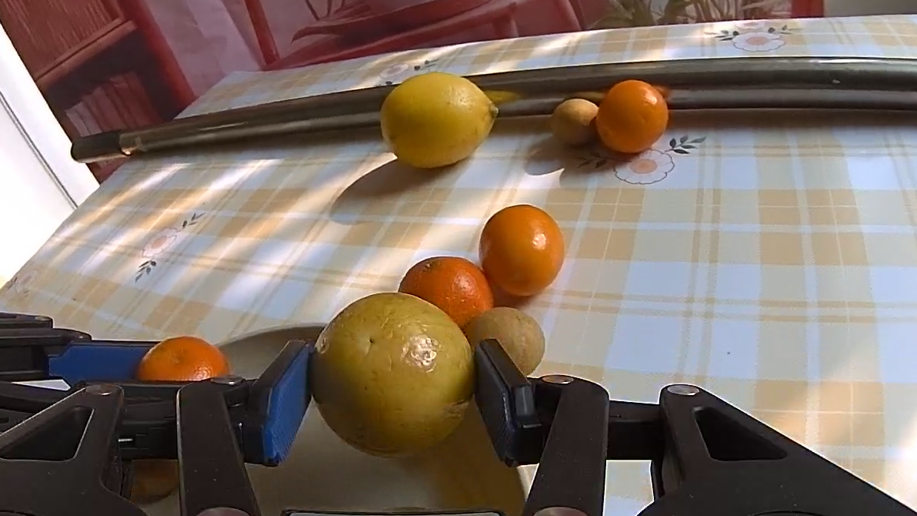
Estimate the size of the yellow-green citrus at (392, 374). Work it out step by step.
Physical size ≈ 3.7 cm
Opposite edges: (392, 293), (392, 456)
Size in the image = 456 - 293 = 163 px
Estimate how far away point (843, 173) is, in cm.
20.4
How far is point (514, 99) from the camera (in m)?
0.323
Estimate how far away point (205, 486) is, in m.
0.063
